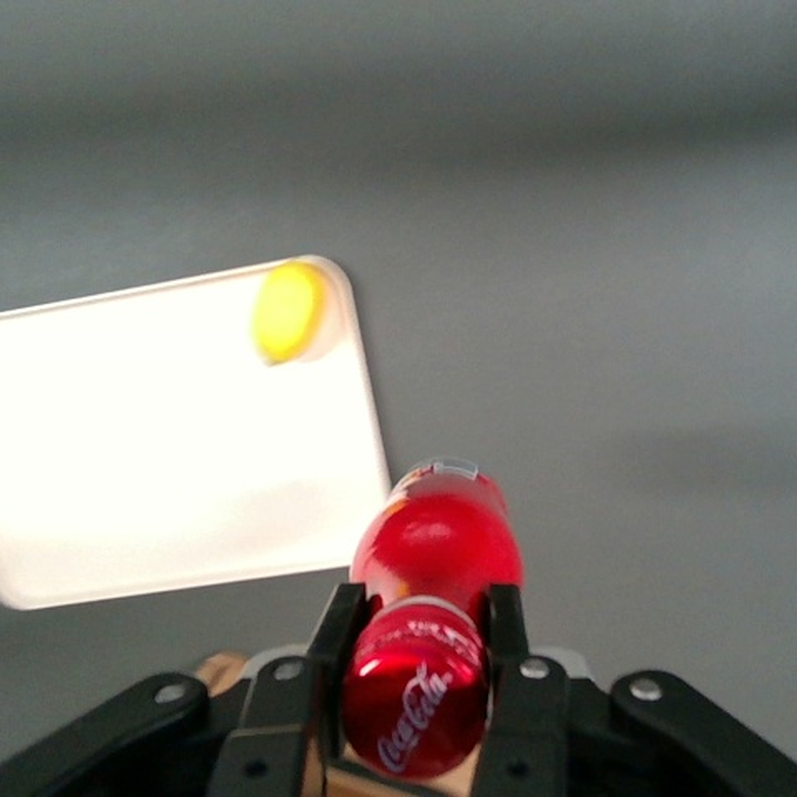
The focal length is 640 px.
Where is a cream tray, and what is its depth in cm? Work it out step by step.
Location: (153, 449)
Opposite edges: (129, 290), (184, 587)
Size in pixels = √((184 - 129)² + (587 - 290)²) = 302 px
True size ≈ 26.7 cm
Distance from the camera = focal length · true size / size in pixels = 640 · 26.7 / 302 = 56.6 cm
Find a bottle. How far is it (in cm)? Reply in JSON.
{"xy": [432, 542], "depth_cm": 16.5}
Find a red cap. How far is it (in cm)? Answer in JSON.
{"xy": [414, 711], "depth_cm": 11.6}
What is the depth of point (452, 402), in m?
0.541
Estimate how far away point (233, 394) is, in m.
0.547
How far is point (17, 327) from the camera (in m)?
0.545
